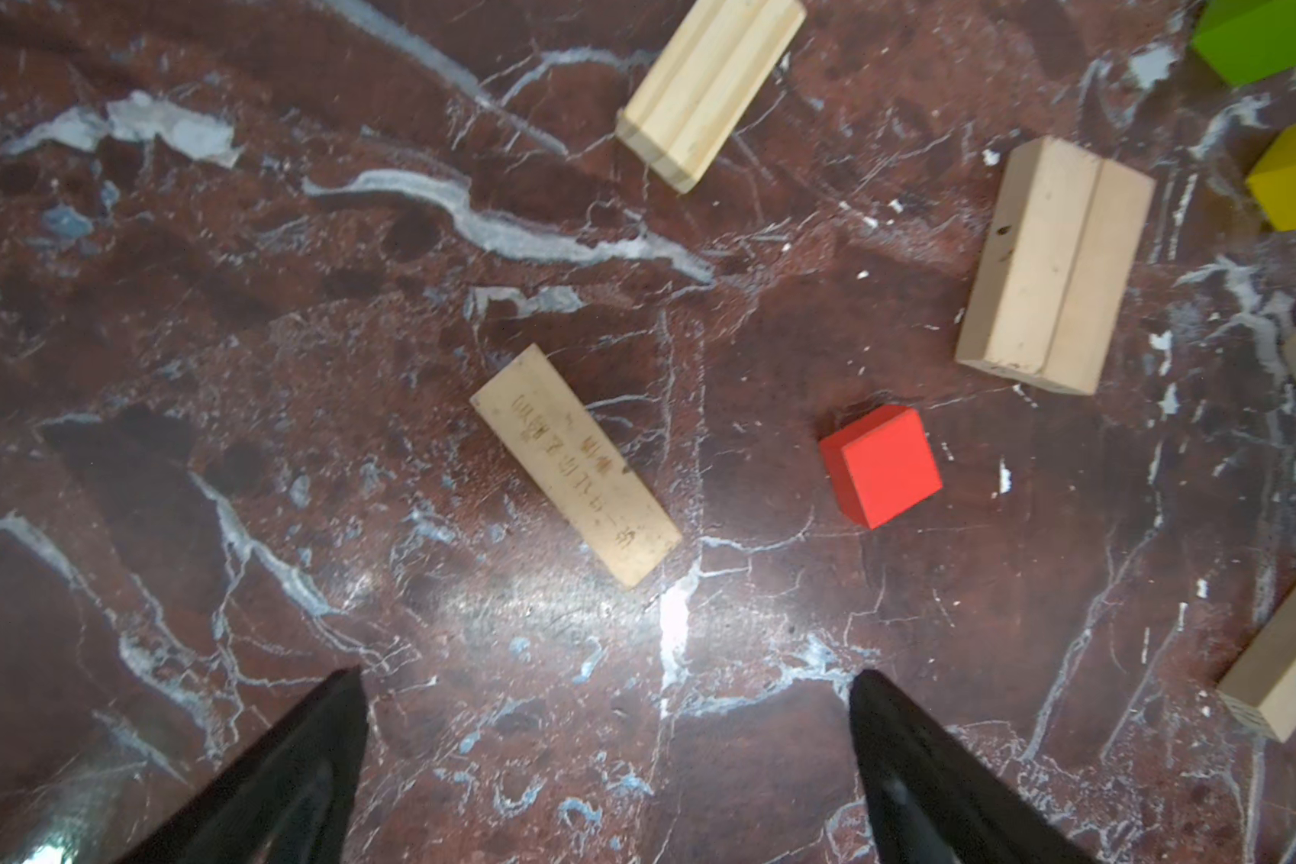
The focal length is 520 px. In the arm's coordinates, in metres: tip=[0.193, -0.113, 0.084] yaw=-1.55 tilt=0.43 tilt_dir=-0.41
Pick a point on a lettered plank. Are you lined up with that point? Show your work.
Lettered plank: pixel (575, 467)
Spot straight below the gripper: (561, 552)
Offset right in the picture ≈ 0.004 m
Offset up in the picture ≈ 0.029 m
Picture right, in the arm's axes = (cos(yaw), sin(yaw)) = (cos(-1.55), sin(-1.55)) = (0.021, -1.000)
Picture up, in the arm's axes = (-sin(yaw), cos(yaw)) = (1.000, 0.021)
Move = offset right · picture right + offset up · picture up = 0.004 · (0.021, -1.000) + 0.029 · (1.000, 0.021) = (0.029, -0.003) m
Goal = tip + move = (0.193, -0.113) + (0.029, -0.003) = (0.222, -0.116) m
Distance to move = √(0.029² + (-0.003)²) = 0.029 m
Lined up (within 0.02 m)? 0.029 ≥ 0.02, so no
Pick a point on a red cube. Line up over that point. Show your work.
Red cube: pixel (880, 467)
Spot straight below the gripper: (561, 552)
Offset right in the picture ≈ 0.108 m
Offset up in the picture ≈ 0.026 m
Picture right, in the arm's axes = (cos(yaw), sin(yaw)) = (cos(-1.55), sin(-1.55)) = (0.021, -1.000)
Picture up, in the arm's axes = (-sin(yaw), cos(yaw)) = (1.000, 0.021)
Move = offset right · picture right + offset up · picture up = 0.108 · (0.021, -1.000) + 0.026 · (1.000, 0.021) = (0.028, -0.107) m
Goal = tip + move = (0.193, -0.113) + (0.028, -0.107) = (0.221, -0.220) m
Distance to move = √(0.028² + (-0.107)²) = 0.111 m
Lined up before moving (within 0.02 m)? 0.111 ≥ 0.02, so no
